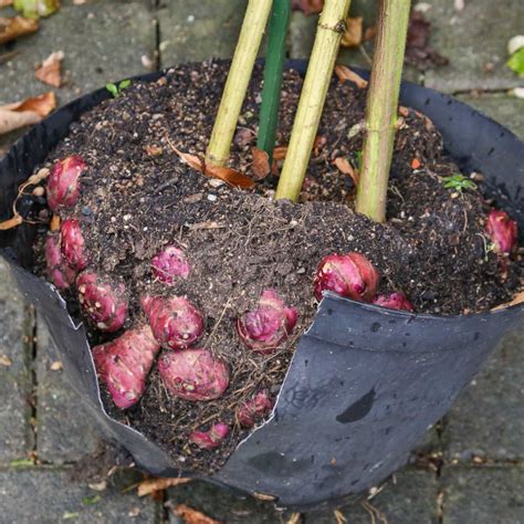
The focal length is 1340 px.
1. Looking at the pink tuber at (126, 364), how wide is it? Answer in a sentence.
To grasp the pink tuber at (126, 364), the gripper must open about 4.3 cm.
2. Next: overall length of the dry fallen leaf at (216, 170). Answer in a sentence.
Based on the photo, the length of the dry fallen leaf at (216, 170) is estimated at 7.1 cm.
3. How far off is the pink tuber at (126, 364) from the dry fallen leaf at (216, 170)? Answer in a sentence.
The pink tuber at (126, 364) lies at a distance from the dry fallen leaf at (216, 170) of about 16.1 cm.
